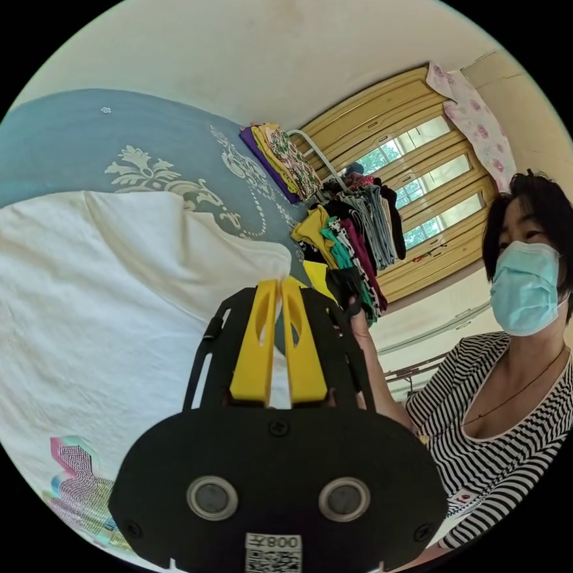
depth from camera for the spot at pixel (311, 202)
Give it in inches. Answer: Looks like 51.7 inches.
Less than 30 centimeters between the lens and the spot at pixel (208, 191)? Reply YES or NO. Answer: NO
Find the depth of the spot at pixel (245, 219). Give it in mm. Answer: Its depth is about 498 millimeters.
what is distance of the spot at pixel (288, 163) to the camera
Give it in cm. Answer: The spot at pixel (288, 163) sits about 86.1 centimeters away.
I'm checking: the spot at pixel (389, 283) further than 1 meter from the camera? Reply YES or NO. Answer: YES
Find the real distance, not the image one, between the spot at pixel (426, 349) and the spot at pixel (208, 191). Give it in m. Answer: 3.388 meters or so.
